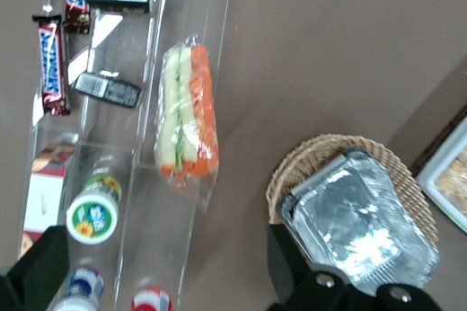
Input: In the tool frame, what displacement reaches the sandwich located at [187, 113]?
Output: Right by 0.4 centimetres, then up by 2.8 centimetres, then forward by 17.0 centimetres.
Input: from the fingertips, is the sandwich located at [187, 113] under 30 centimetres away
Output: Yes.
